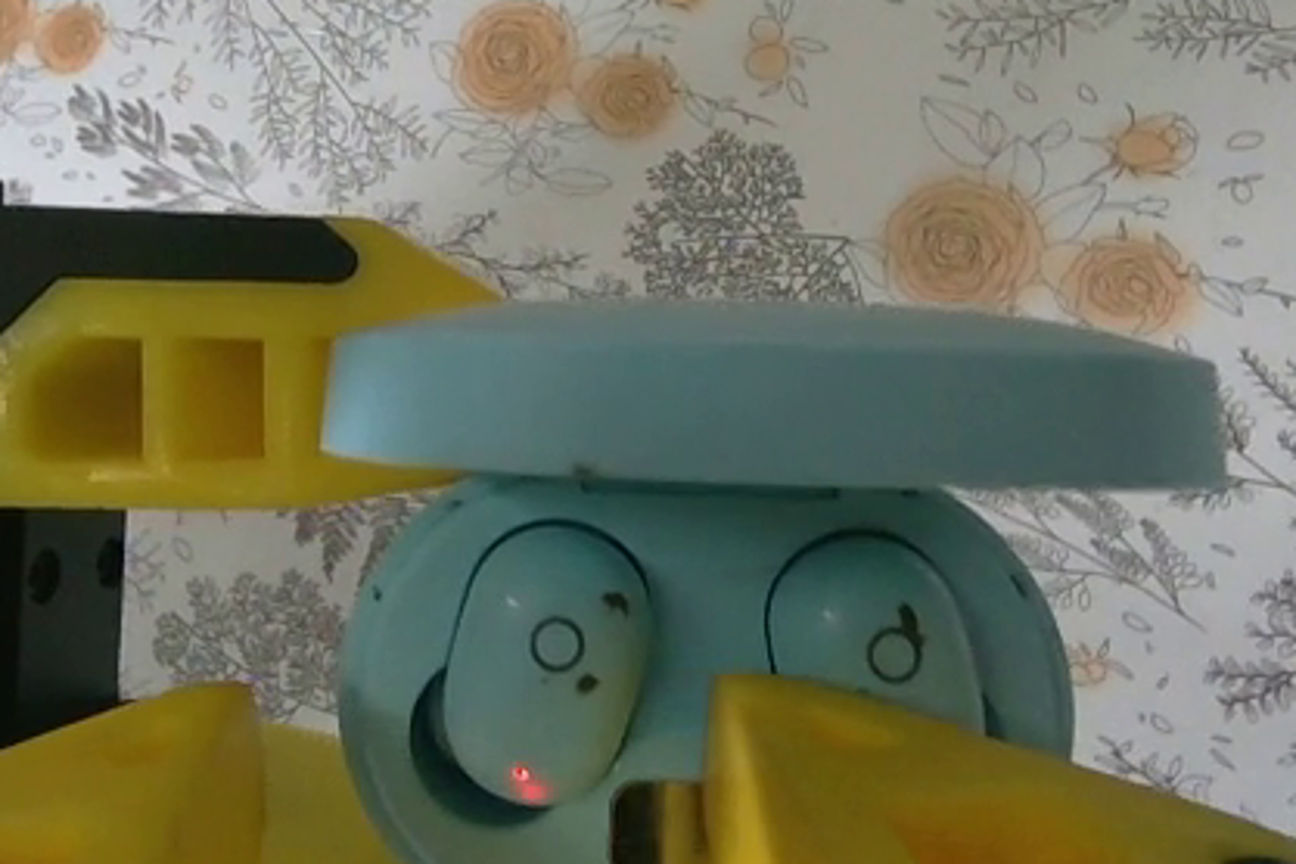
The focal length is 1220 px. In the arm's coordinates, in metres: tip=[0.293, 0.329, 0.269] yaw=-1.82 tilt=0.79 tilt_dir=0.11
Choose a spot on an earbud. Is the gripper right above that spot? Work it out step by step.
Earbud: at (545, 666)
Spot straight below the gripper: (484, 738)
Gap right in the image ≈ 0.006 m
Gap up in the image ≈ 0.005 m
Image right, in the arm's axes = (cos(yaw), sin(yaw)) = (cos(-1.82), sin(-1.82)) = (-0.247, -0.969)
Image up, in the arm's axes = (-sin(yaw), cos(yaw)) = (0.969, -0.247)
Move = gap right × image right + gap up × image up = 0.006 × (-0.247, -0.969) + 0.005 × (0.969, -0.247) = (0.003, -0.007) m
Goal = tip + move = (0.293, 0.329) + (0.003, -0.007) = (0.296, 0.322) m
Distance to move = √(0.003² + (-0.007)²) = 0.008 m
Lined up (within 0.02 m)? 0.008 < 0.02, so yes
